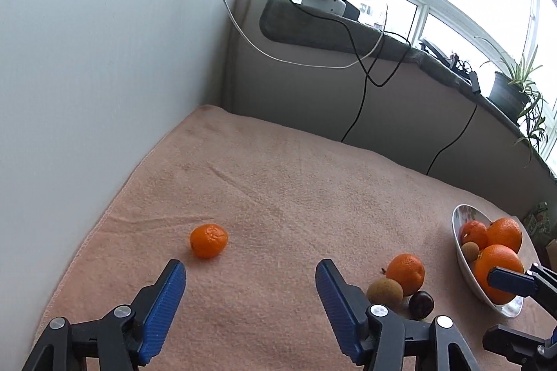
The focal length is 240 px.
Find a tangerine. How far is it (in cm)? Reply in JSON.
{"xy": [208, 239], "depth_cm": 16.5}
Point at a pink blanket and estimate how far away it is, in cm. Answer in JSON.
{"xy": [252, 368], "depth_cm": 11.9}
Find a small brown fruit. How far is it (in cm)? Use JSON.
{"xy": [385, 291], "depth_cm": 15.1}
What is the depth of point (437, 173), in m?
0.459
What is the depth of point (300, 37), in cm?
35.5
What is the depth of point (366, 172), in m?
0.291
